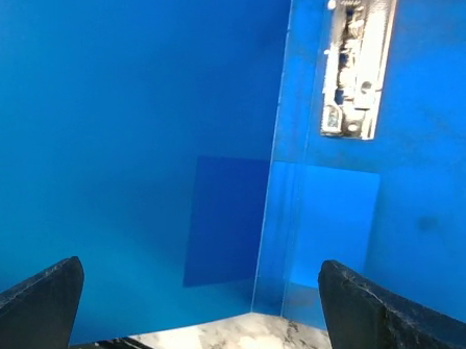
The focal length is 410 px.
(1) How far ahead of the fingertips, along the approach axis, is the metal clip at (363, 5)? In centimeters, please. Leave out the unit.
Solution: 13.8
(2) Estimate the left/right move needed to align the gripper with the metal clip. In centimeters, please. Leave out the unit. Use signs: + is right.
Solution: 8.4
